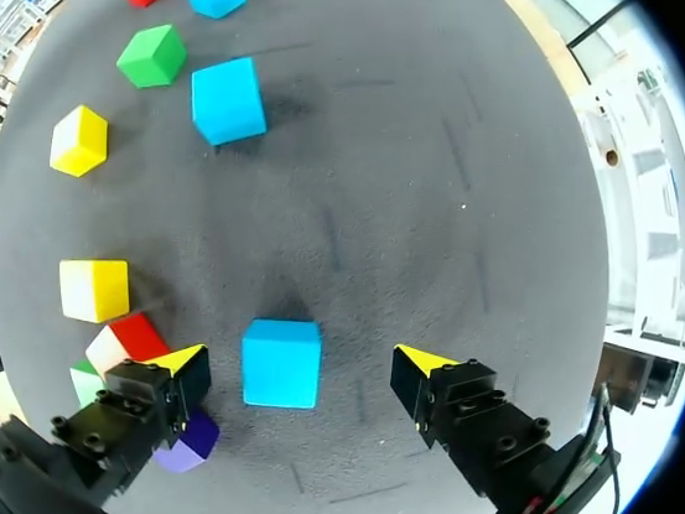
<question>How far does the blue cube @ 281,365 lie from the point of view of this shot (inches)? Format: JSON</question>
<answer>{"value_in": 3.6}</answer>
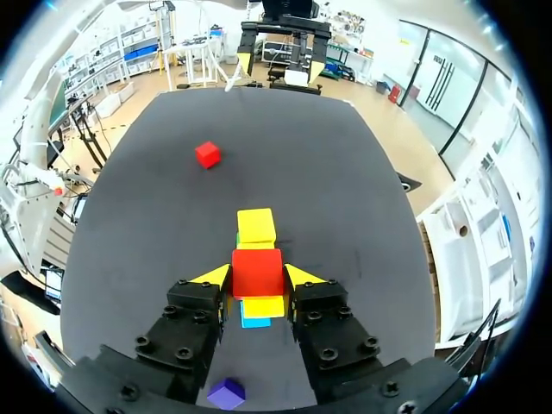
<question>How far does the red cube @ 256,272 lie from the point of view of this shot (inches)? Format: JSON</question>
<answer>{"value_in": 4.5}</answer>
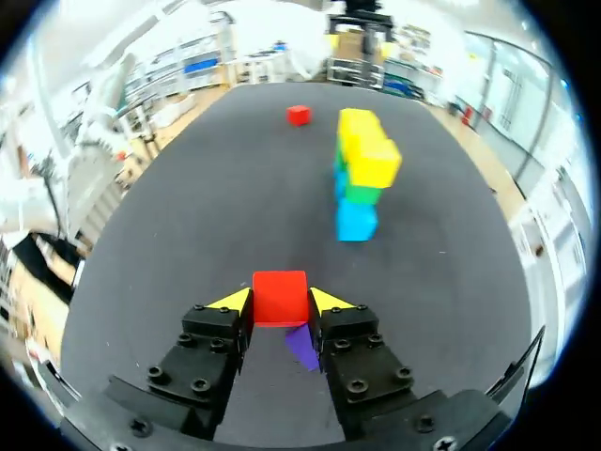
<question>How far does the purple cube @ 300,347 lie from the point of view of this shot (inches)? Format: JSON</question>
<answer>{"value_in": 4.3}</answer>
